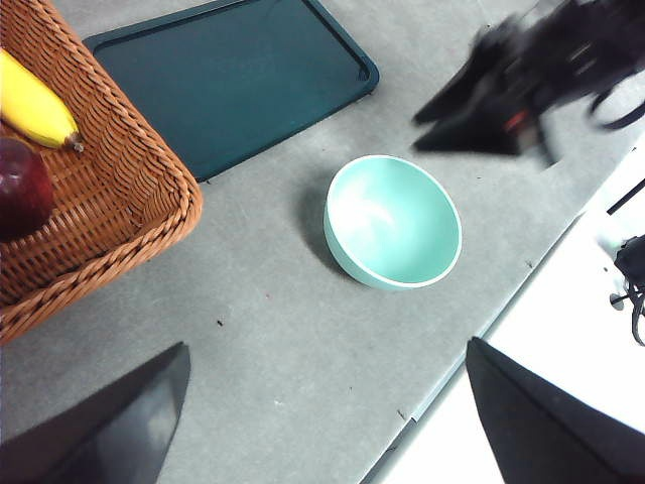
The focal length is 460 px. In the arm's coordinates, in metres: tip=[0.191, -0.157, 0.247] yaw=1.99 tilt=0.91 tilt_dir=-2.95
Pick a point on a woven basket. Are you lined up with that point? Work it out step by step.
Woven basket: at (121, 202)
Spot straight below the gripper: (238, 446)
Gap right in the image ≈ -0.106 m
Gap up in the image ≈ 0.162 m
Image right, in the arm's axes = (cos(yaw), sin(yaw)) = (cos(1.99), sin(1.99)) = (-0.407, 0.913)
Image up, in the arm's axes = (-sin(yaw), cos(yaw)) = (-0.913, -0.407)
Move = gap right × image right + gap up × image up = -0.106 × (-0.407, 0.913) + 0.162 × (-0.913, -0.407) = (-0.105, -0.163) m
New position = tip + move = (0.191, -0.157) + (-0.105, -0.163) = (0.086, -0.320) m
Length of the move = √((-0.105)² + (-0.163)²) = 0.194 m
Lined up (within 0.02 m)? 0.194 ≥ 0.02, so no
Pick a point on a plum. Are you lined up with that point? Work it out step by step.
Plum: at (19, 188)
Spot straight below the gripper: (238, 446)
Gap right in the image ≈ -0.150 m
Gap up in the image ≈ 0.128 m
Image right, in the arm's axes = (cos(yaw), sin(yaw)) = (cos(1.99), sin(1.99)) = (-0.407, 0.913)
Image up, in the arm's axes = (-sin(yaw), cos(yaw)) = (-0.913, -0.407)
Move = gap right × image right + gap up × image up = -0.150 × (-0.407, 0.913) + 0.128 × (-0.913, -0.407) = (-0.056, -0.189) m
New position = tip + move = (0.191, -0.157) + (-0.056, -0.189) = (0.135, -0.346) m
Length of the move = √((-0.056)² + (-0.189)²) = 0.197 m
Lined up (within 0.02 m)? 0.197 ≥ 0.02, so no
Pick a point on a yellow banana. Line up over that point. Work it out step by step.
Yellow banana: at (36, 107)
Spot straight below the gripper: (238, 446)
Gap right in the image ≈ -0.162 m
Gap up in the image ≈ 0.198 m
Image right, in the arm's axes = (cos(yaw), sin(yaw)) = (cos(1.99), sin(1.99)) = (-0.407, 0.913)
Image up, in the arm's axes = (-sin(yaw), cos(yaw)) = (-0.913, -0.407)
Move = gap right × image right + gap up × image up = -0.162 × (-0.407, 0.913) + 0.198 × (-0.913, -0.407) = (-0.115, -0.228) m
New position = tip + move = (0.191, -0.157) + (-0.115, -0.228) = (0.076, -0.385) m
Length of the move = √((-0.115)² + (-0.228)²) = 0.255 m
Lined up already (within 0.02 m)? 0.255 ≥ 0.02, so no
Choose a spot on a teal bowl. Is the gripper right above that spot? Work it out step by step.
Teal bowl: at (392, 223)
Spot straight below the gripper: (238, 446)
Gap right in the image ≈ 0.127 m
Gap up in the image ≈ 0.199 m
Image right, in the arm's axes = (cos(yaw), sin(yaw)) = (cos(1.99), sin(1.99)) = (-0.407, 0.913)
Image up, in the arm's axes = (-sin(yaw), cos(yaw)) = (-0.913, -0.407)
Move = gap right × image right + gap up × image up = 0.127 × (-0.407, 0.913) + 0.199 × (-0.913, -0.407) = (-0.233, 0.035) m
New position = tip + move = (0.191, -0.157) + (-0.233, 0.035) = (-0.042, -0.122) m
Length of the move = √((-0.233)² + 0.035²) = 0.236 m
Lined up (within 0.02 m)? 0.236 ≥ 0.02, so no
